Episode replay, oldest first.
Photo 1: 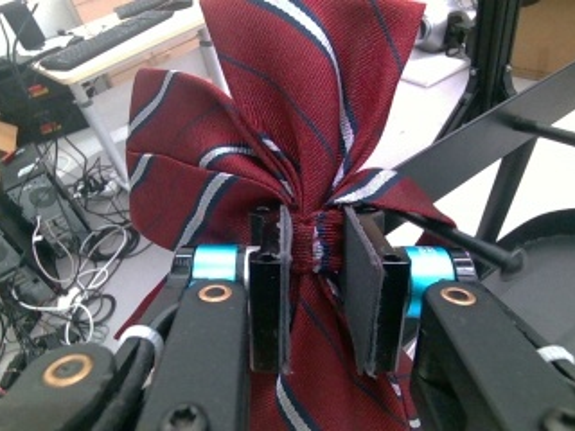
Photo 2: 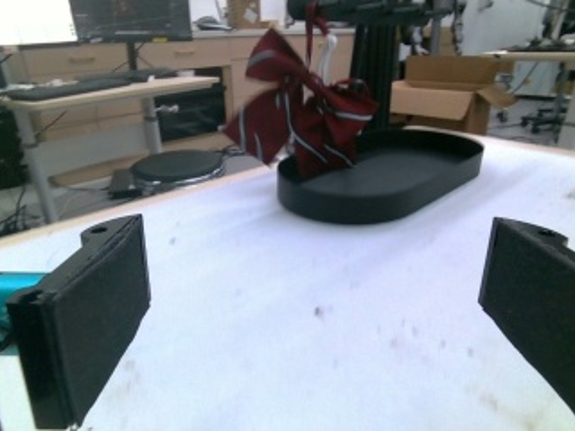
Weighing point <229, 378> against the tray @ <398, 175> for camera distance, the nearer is point <229, 378>.
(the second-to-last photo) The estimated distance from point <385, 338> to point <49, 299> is 142.1 cm.
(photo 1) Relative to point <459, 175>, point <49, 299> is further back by 109.3 cm.
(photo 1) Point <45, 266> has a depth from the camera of 127.1 cm.
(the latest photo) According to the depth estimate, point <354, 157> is 54.3 cm from the camera.
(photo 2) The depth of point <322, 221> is 36.9 cm.
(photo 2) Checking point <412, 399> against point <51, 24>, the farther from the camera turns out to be point <51, 24>.
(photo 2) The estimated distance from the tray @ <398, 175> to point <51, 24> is 153.3 cm.
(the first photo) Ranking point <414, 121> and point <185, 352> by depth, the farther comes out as point <414, 121>.
